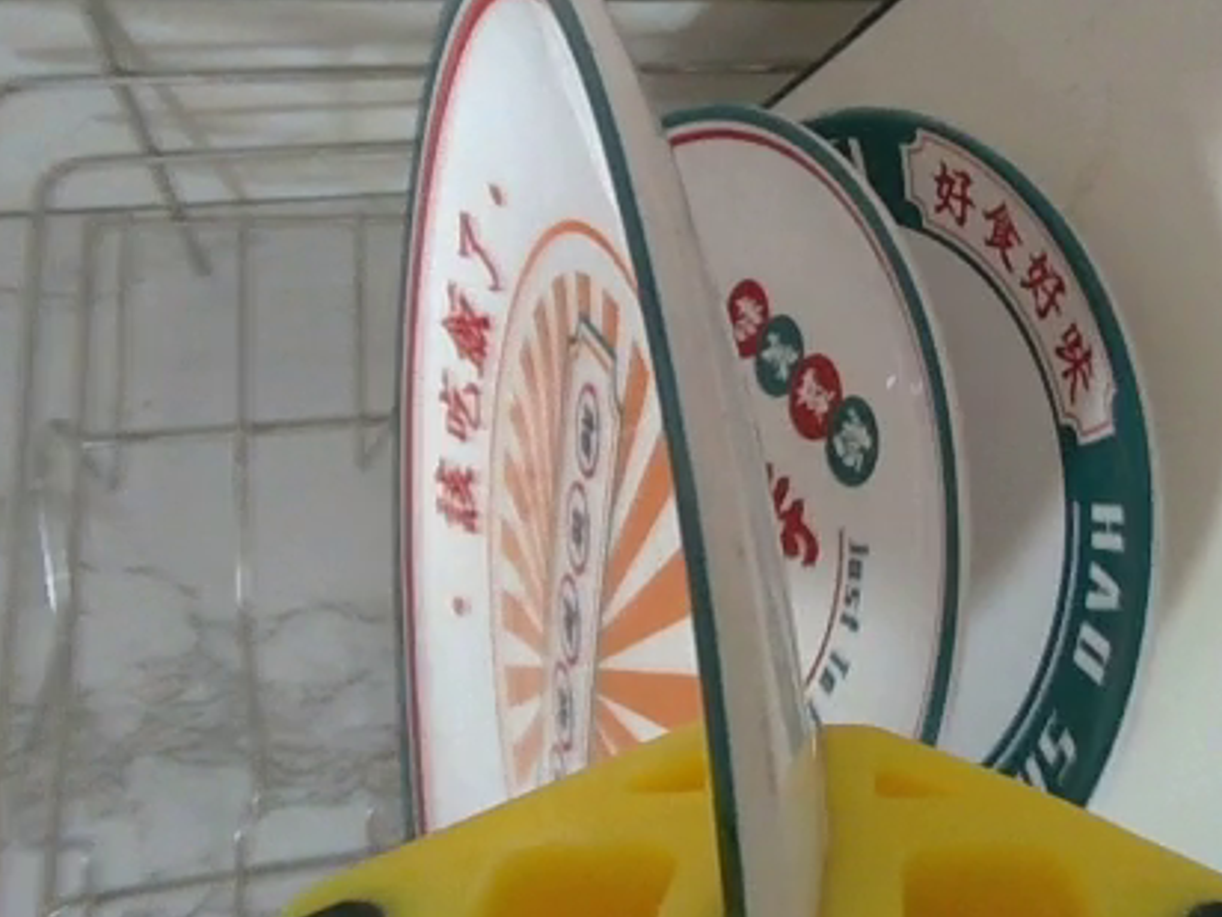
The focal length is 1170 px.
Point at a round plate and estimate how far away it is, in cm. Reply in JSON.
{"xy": [1054, 419], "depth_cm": 21.5}
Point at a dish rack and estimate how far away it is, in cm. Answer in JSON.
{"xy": [117, 692], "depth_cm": 29.8}
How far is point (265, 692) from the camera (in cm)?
30.5
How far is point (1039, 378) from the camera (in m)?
0.219
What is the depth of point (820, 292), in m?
0.222
